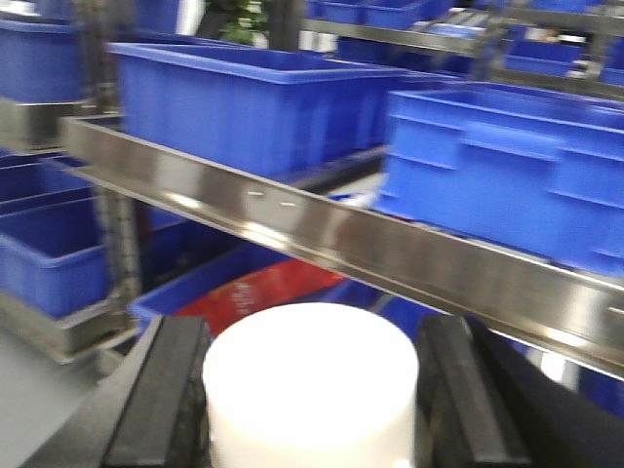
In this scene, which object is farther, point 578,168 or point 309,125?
point 309,125

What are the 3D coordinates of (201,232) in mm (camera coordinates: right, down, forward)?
(-362, 42, 1565)

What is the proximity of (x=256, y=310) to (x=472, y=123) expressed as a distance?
2.807 feet

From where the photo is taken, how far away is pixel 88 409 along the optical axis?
0.270ft

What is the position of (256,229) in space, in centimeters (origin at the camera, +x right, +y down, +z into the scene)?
(-8.4, 1.5, 72.2)

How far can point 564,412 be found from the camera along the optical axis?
0.076m

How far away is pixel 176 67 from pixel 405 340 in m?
0.750

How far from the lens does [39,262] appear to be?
3.751ft

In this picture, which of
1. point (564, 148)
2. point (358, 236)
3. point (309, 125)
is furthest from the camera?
point (309, 125)

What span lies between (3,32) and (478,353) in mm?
1135

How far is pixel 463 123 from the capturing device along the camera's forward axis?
1.958ft

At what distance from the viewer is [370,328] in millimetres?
110

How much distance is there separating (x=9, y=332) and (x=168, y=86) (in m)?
1.297

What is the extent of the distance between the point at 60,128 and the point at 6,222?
1.685ft

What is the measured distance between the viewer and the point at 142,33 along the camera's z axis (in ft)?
3.300

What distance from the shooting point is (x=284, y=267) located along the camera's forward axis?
126.6 cm

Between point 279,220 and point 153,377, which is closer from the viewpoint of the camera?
point 153,377

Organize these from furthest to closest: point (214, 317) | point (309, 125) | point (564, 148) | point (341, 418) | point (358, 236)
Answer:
point (214, 317) > point (309, 125) > point (358, 236) > point (564, 148) > point (341, 418)

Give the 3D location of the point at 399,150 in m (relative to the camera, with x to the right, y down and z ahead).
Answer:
(0.116, -0.093, 0.652)

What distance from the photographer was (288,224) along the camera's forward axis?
69.6cm

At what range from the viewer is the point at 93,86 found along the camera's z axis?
979 mm

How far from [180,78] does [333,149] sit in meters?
0.288
